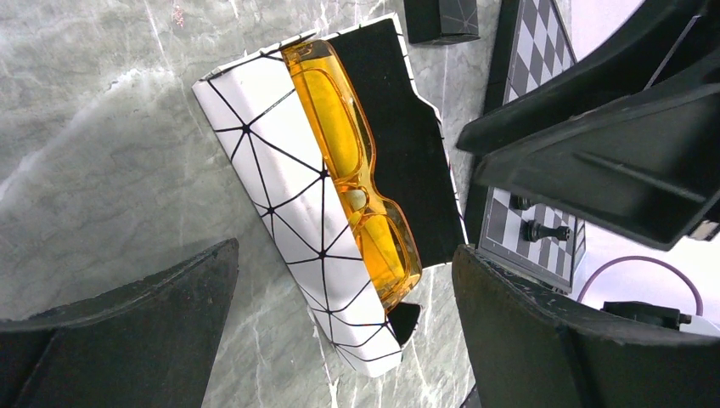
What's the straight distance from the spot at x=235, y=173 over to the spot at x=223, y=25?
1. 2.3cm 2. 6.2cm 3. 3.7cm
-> 2
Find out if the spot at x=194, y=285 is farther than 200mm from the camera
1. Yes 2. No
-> 2
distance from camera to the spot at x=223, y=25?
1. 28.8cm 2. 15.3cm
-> 2
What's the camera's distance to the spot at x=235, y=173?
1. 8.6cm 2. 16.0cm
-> 2
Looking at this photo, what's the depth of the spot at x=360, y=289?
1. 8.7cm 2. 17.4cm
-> 2
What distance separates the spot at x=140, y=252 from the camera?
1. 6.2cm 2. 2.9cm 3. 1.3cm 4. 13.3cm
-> 4
